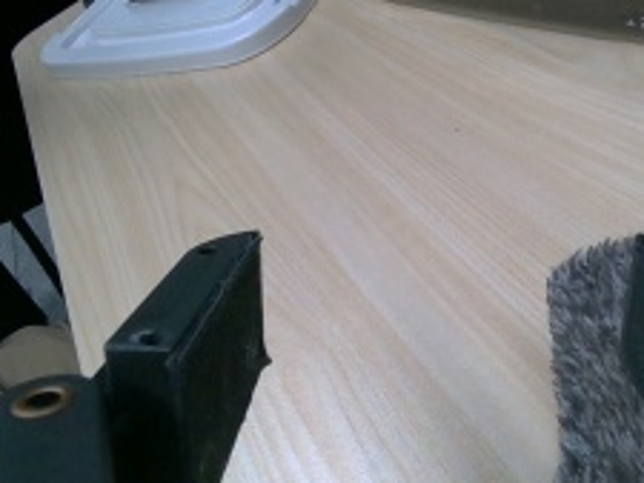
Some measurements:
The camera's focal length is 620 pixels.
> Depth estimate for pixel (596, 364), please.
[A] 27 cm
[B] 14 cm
B
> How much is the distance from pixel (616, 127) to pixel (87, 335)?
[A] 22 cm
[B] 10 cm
A
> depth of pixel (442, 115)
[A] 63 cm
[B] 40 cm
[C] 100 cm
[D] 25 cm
D
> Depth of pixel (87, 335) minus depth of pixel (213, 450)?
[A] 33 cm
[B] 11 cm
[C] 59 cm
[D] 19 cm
D
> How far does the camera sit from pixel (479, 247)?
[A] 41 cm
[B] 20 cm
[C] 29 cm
B
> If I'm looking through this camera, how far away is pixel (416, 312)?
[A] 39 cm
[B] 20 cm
B
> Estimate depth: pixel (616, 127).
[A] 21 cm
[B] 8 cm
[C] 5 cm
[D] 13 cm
A
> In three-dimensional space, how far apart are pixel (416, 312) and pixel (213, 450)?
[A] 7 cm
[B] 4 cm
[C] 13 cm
C
